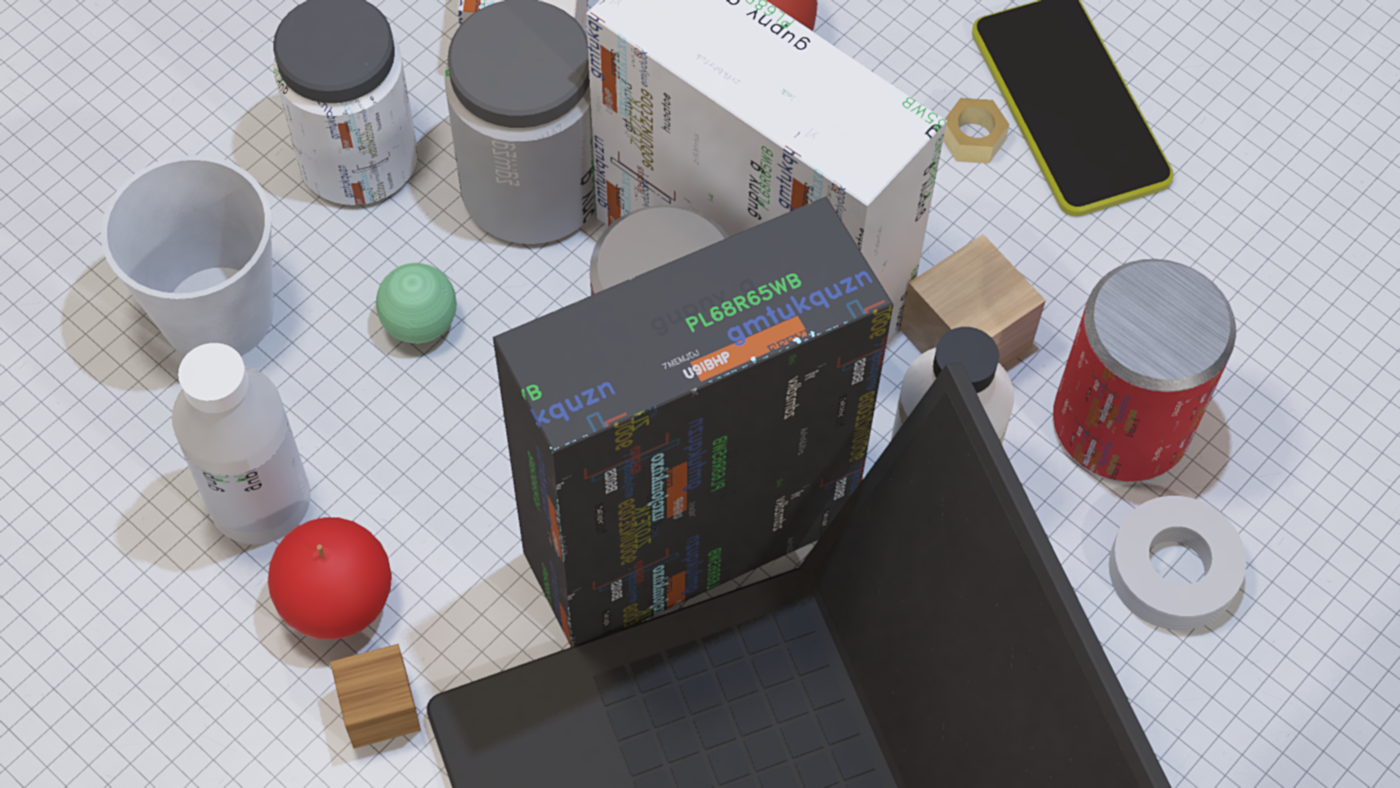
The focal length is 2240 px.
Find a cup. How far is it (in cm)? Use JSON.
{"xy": [194, 250], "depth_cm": 120.2}
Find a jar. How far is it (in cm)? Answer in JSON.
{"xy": [522, 120], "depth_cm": 112.6}
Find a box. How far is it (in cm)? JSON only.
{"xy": [692, 418], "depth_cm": 95.6}
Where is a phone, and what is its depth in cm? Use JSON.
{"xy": [1072, 105], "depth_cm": 126.9}
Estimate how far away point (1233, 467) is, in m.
1.173
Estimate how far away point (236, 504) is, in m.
1.103
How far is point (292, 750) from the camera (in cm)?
109.5
